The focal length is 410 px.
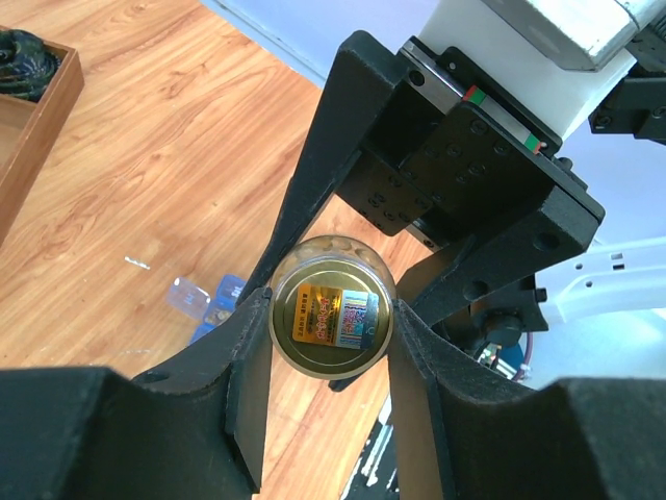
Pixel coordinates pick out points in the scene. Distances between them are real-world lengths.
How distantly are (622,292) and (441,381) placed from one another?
0.340 meters

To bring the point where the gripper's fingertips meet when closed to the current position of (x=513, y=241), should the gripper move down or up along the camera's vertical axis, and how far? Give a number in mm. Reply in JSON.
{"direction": "up", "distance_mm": 23}

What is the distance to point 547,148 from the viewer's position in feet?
0.431

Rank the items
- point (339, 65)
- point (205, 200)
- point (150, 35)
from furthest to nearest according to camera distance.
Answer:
point (150, 35) → point (205, 200) → point (339, 65)

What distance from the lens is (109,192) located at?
43.2 cm

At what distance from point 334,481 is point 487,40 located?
1.272 ft

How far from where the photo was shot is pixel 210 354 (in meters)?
0.089

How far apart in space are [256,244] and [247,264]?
0.091ft

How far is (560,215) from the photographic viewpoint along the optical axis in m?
0.125

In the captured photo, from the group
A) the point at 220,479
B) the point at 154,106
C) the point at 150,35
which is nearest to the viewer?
the point at 220,479

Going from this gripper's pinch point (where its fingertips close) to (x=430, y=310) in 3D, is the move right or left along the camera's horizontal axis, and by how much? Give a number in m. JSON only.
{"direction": "right", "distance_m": 0.037}

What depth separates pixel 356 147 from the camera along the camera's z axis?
14.0cm

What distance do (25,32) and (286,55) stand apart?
1.175ft

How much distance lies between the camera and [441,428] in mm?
57

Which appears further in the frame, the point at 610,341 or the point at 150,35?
the point at 610,341

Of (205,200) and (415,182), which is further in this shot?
(205,200)

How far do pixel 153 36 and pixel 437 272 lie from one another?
1.867 feet

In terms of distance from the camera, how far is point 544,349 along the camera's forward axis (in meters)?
0.545

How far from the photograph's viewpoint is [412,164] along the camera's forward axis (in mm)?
159

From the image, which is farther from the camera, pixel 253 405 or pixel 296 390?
pixel 296 390

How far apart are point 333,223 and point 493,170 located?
1.251ft

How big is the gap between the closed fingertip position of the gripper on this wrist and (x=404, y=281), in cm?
6.1

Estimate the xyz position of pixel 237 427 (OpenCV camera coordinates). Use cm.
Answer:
(-1.6, 2.8, 6.5)

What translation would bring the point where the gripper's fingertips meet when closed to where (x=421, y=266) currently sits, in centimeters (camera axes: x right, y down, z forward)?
(3.9, -1.3, 4.1)

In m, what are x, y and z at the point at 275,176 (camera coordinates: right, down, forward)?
(-0.081, -0.098, 0.515)

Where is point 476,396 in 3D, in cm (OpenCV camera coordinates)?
(2.2, 2.3, 6.4)

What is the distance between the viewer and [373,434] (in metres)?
0.416
